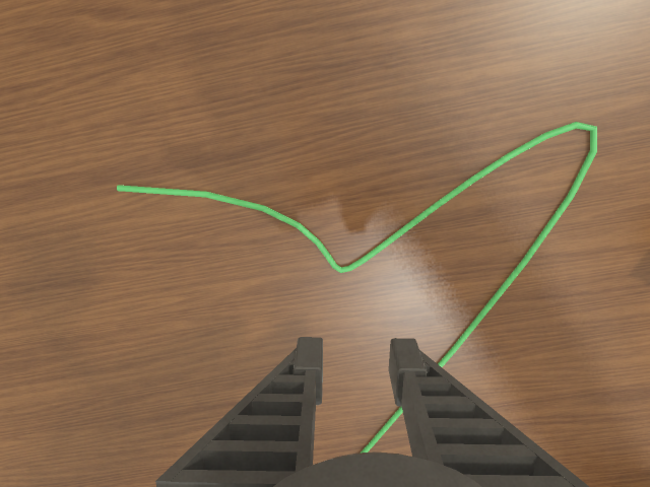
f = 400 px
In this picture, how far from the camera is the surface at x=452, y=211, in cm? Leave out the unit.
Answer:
21.3
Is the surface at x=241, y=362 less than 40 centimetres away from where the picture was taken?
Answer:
yes
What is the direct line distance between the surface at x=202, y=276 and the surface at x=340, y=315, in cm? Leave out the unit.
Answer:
8.3
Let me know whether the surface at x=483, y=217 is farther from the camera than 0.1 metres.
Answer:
yes
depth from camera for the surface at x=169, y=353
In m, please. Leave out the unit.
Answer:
0.248
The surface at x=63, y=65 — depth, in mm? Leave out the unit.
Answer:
198
